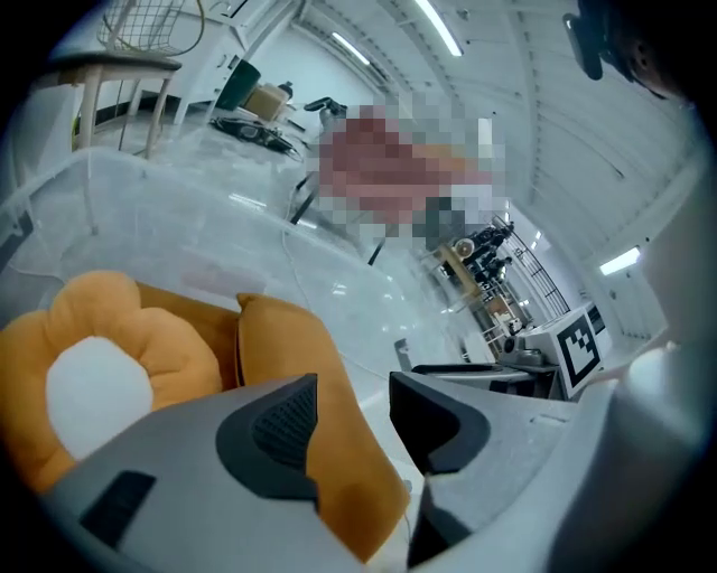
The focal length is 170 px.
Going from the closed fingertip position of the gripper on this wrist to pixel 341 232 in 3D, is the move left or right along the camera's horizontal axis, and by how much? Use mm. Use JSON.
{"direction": "left", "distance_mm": 120}

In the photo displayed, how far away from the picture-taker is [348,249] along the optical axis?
100.3 cm

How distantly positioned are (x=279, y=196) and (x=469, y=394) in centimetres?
107.2

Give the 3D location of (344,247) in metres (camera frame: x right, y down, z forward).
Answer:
(-0.080, -0.246, 0.976)

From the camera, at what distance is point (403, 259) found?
5.791 ft

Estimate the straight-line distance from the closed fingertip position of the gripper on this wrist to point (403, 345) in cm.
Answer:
22.7

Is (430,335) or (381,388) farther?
(430,335)

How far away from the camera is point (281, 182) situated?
3.096ft

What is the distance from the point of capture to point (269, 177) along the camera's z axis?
2.887 ft

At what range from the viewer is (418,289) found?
1.513m

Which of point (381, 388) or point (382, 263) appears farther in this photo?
point (382, 263)

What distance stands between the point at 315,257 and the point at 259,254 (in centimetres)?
25.0

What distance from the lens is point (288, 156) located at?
4.586 ft

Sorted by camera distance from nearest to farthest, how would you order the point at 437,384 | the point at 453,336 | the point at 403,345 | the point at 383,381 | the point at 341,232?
1. the point at 437,384
2. the point at 403,345
3. the point at 383,381
4. the point at 341,232
5. the point at 453,336

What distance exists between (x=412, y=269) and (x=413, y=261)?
1.005 ft

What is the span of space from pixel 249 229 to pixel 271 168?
0.799 m

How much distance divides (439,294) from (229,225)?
2156 mm

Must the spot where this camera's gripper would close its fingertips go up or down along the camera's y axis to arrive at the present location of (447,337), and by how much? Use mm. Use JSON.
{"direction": "down", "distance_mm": 364}

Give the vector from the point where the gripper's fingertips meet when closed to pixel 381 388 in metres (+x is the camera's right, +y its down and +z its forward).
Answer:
(0.076, 0.304, 0.448)

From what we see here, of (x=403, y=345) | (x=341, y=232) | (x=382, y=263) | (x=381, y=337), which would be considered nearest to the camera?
(x=403, y=345)

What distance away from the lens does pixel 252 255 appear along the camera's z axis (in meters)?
0.500

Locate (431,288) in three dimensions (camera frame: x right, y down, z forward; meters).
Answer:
(0.874, -0.019, 1.925)

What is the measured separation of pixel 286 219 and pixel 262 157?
0.833 meters

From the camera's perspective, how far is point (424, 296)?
1.535 m

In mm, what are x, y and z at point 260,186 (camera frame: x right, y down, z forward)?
(-528, -561, 762)

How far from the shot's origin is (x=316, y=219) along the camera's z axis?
94.4cm

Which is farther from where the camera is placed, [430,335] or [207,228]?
[430,335]
